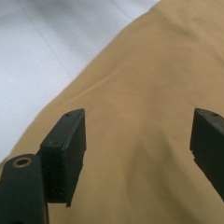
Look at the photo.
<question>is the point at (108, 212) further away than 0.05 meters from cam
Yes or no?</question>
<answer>Yes.</answer>
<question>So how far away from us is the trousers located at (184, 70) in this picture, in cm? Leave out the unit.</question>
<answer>17.4</answer>
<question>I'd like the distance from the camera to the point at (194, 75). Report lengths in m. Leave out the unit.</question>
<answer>0.172</answer>
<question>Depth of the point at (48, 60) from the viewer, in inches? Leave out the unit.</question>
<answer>8.0</answer>
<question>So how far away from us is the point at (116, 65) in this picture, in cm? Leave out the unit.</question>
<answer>19.0</answer>
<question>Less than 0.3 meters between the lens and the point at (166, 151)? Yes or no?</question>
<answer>Yes.</answer>
